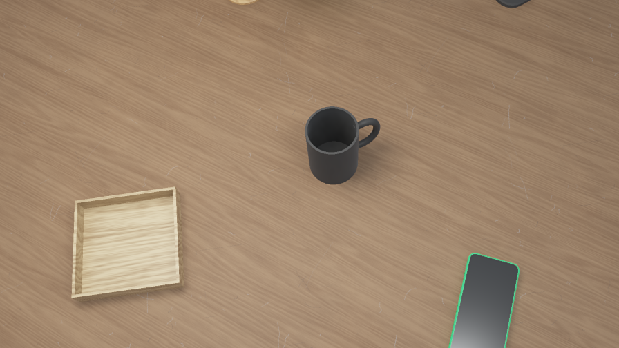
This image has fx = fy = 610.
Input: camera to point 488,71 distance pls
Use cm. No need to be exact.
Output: About 94 centimetres.
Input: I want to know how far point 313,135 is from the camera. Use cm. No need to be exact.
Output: Around 86 centimetres.
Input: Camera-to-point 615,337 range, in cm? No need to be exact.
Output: Close to 77 centimetres.
